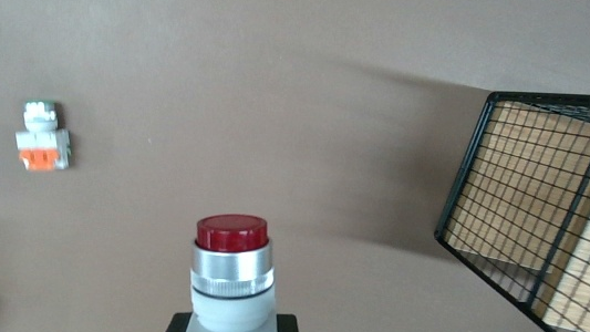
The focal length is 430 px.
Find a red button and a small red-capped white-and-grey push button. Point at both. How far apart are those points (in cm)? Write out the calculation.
Red button: at (228, 234), depth ≈ 13.2 cm
Small red-capped white-and-grey push button: at (233, 270), depth ≈ 13.2 cm
Gap in the image plane ≈ 1.1 cm
Depth gap = 13.2 - 13.2 = 0.0 cm
Straight-line distance = √(gap in the image plane² + depth gap²) = √(1.1² + 0.0²) = 1.1 cm
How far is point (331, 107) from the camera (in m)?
0.416
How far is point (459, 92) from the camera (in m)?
0.414
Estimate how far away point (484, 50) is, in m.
0.404
